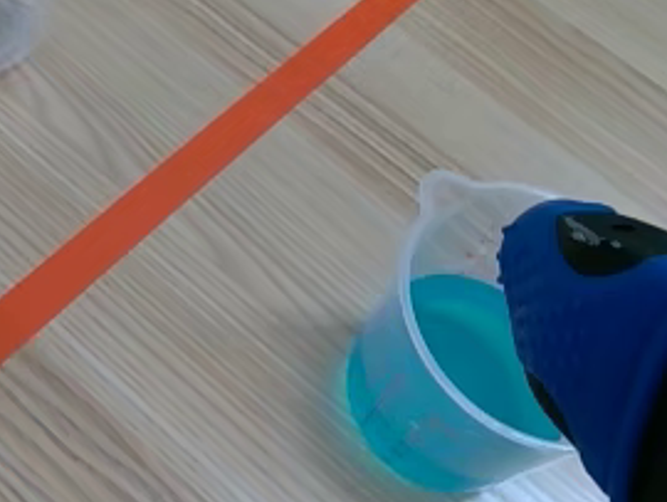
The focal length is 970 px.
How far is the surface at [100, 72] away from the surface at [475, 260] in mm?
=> 184 mm
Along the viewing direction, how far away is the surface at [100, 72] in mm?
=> 421 mm
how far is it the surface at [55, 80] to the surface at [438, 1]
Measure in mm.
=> 206 mm
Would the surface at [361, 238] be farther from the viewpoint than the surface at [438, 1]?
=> No
